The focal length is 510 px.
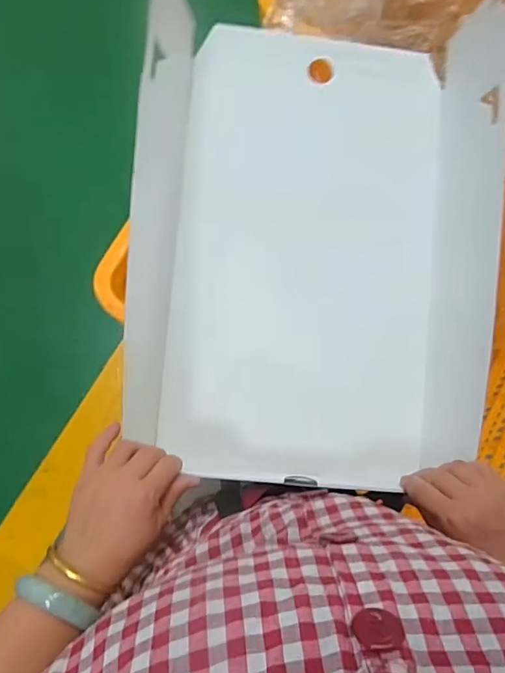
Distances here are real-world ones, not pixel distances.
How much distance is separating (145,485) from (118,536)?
1.69 inches

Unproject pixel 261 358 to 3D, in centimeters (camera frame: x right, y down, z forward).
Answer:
(1.3, 3.4, 60.4)

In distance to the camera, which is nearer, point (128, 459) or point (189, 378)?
point (128, 459)

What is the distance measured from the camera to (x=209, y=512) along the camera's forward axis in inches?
18.02

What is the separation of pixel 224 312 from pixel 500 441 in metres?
0.495

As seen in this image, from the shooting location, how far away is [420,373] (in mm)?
579

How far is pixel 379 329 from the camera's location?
23.83 inches

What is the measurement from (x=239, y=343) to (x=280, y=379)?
63 mm

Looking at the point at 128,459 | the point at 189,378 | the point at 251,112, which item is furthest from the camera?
the point at 251,112

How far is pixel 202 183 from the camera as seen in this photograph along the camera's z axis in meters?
0.625

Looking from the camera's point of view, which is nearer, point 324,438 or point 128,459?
point 128,459

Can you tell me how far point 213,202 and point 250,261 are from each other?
7.9 centimetres

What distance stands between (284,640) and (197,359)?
400mm

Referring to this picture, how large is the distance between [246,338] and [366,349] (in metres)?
0.143

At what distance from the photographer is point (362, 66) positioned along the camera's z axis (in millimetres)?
678

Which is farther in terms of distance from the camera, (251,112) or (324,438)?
(251,112)

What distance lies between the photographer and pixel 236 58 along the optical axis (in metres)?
0.665

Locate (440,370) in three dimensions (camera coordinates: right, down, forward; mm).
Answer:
(216, 45, 572)

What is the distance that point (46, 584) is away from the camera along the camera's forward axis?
35.2 centimetres

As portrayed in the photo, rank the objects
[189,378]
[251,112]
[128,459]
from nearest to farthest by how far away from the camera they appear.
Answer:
1. [128,459]
2. [189,378]
3. [251,112]

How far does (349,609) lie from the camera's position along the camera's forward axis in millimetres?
221

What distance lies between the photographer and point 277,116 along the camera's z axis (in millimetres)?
663

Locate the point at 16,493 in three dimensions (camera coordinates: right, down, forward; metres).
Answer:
(-0.561, 0.388, 1.191)
